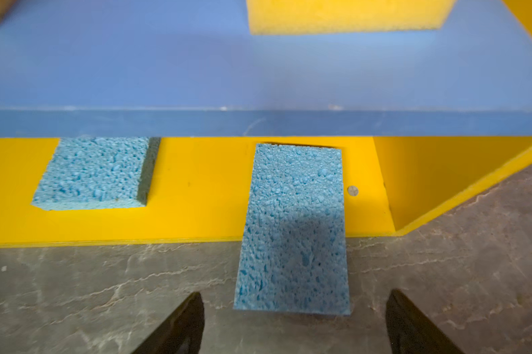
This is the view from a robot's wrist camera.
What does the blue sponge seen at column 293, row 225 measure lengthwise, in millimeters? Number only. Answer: 121
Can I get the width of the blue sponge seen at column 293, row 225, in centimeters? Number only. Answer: 7.5
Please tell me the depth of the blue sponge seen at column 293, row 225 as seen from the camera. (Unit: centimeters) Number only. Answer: 17.1
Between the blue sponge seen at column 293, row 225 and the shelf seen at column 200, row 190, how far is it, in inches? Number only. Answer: 3.4
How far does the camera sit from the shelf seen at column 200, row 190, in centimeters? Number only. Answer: 19.5
